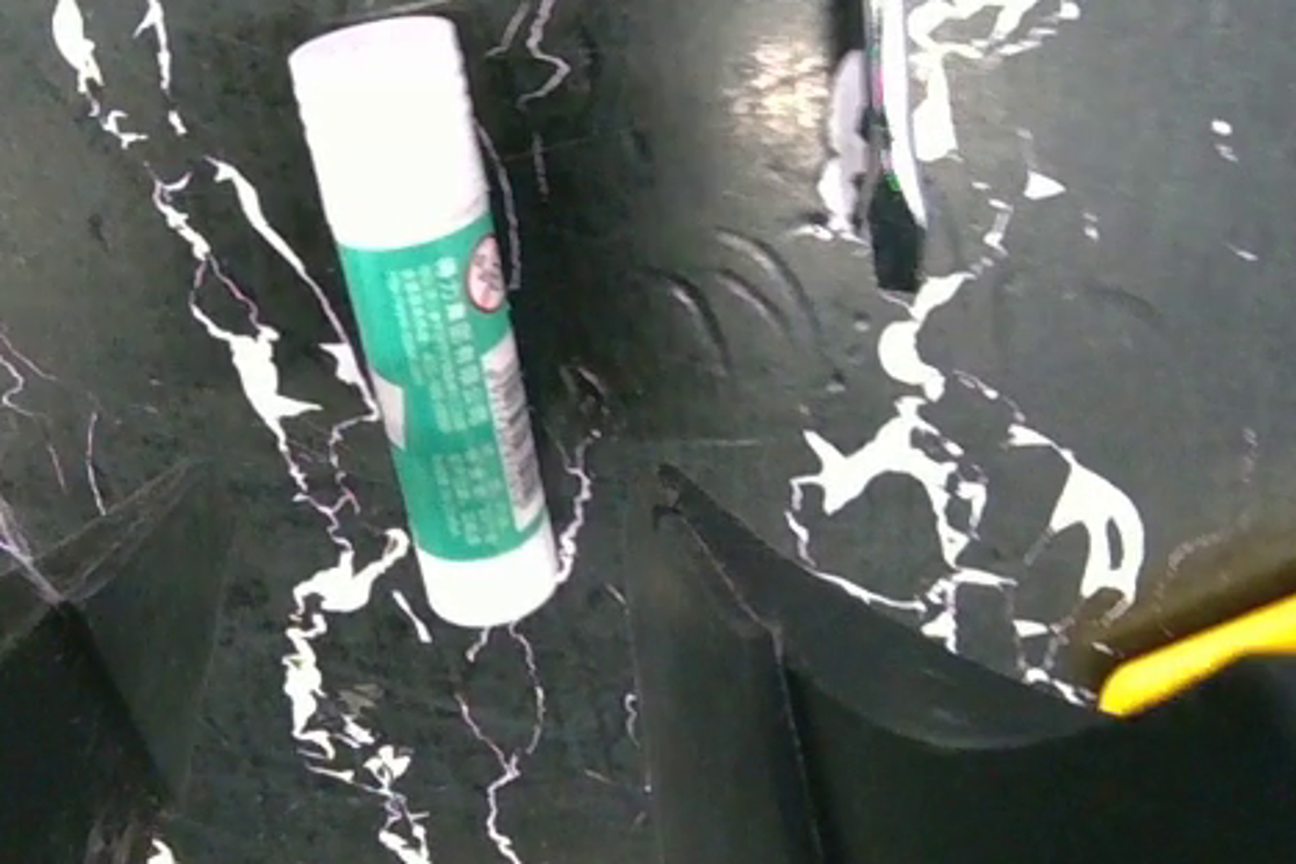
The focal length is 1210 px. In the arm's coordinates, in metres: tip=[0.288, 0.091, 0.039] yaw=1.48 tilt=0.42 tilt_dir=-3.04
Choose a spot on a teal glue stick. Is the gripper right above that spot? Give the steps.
Teal glue stick: pixel (378, 73)
Going straight down, the gripper lands at: (425, 453)
Error right in the picture ~ -0.005 m
Error up in the picture ~ 0.050 m
Picture right, in the arm's axes = (cos(yaw), sin(yaw)) = (cos(1.48), sin(1.48)) = (0.091, 0.996)
Picture up, in the arm's axes = (-sin(yaw), cos(yaw)) = (-0.996, 0.091)
Move = error right * picture right + error up * picture up = -0.005 * (0.091, 0.996) + 0.050 * (-0.996, 0.091) = (-0.050, 0.000) m
Goal = tip + move = (0.288, 0.091) + (-0.050, 0.000) = (0.238, 0.091) m
Length of the move = sqrt((-0.050)**2 + 0.000**2) = 0.050 m
Lined up (within 0.02 m)? 0.050 >= 0.02, so no
